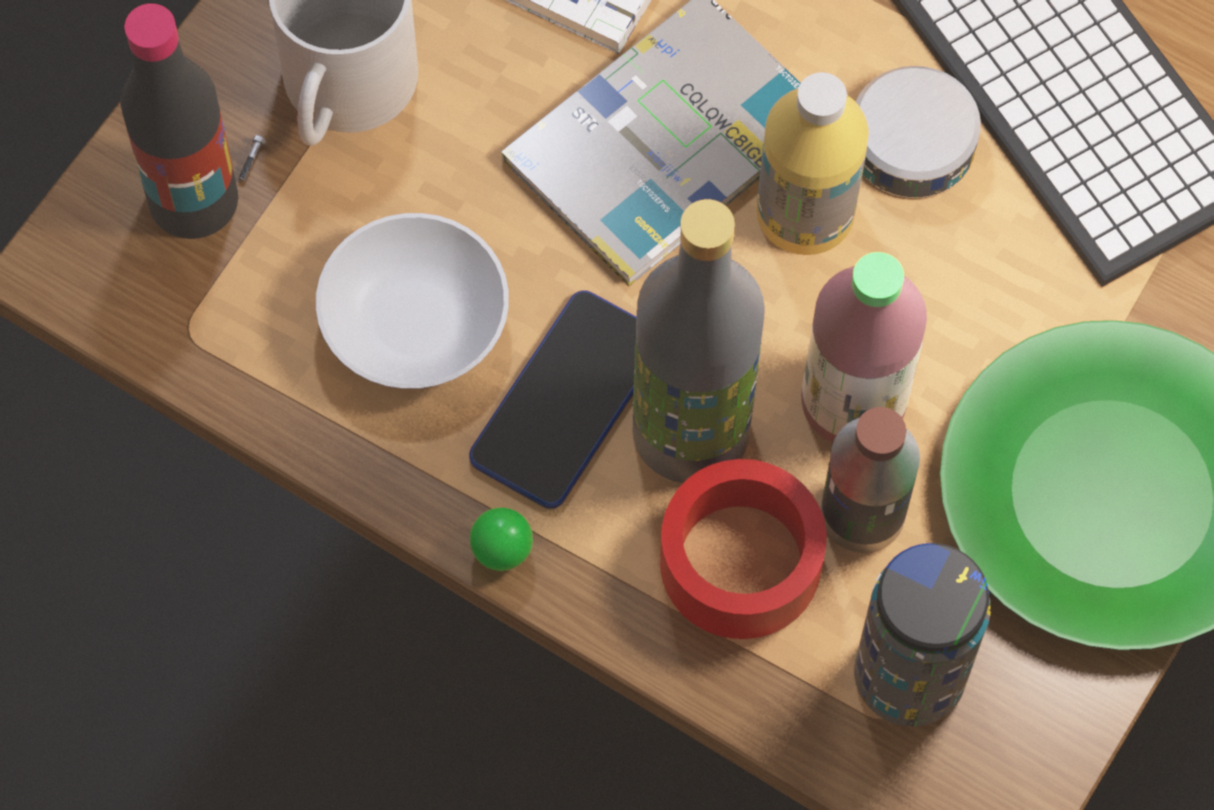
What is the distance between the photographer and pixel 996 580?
6.587ft

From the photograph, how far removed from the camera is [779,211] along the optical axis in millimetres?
2075

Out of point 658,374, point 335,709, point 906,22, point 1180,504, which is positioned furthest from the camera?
point 335,709

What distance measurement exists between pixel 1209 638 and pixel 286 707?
0.856 meters

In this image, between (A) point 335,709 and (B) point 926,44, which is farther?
(A) point 335,709

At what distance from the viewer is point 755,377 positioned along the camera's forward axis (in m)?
1.958

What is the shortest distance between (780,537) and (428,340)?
0.264 m

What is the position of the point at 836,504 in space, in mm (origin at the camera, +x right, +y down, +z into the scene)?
(142, 61, 1988)

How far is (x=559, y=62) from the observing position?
217.4 centimetres

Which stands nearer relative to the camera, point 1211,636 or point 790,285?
point 790,285

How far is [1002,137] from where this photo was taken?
213.8 cm

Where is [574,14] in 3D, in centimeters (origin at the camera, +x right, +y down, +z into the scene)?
(-2.2, -26.4, 216.8)

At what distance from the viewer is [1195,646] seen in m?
2.976

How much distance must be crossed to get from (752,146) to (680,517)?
0.284 meters

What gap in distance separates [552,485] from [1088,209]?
40.2 centimetres

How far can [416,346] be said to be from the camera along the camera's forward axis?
2087 millimetres

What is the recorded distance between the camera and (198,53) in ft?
7.138
